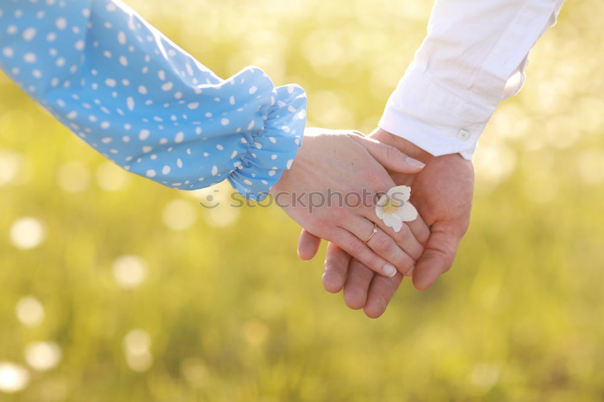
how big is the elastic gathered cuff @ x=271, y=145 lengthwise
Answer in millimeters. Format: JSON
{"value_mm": 118}
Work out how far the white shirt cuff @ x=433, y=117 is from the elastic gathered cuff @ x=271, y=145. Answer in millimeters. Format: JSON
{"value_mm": 180}
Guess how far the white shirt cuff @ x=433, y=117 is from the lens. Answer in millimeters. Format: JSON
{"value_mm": 903}
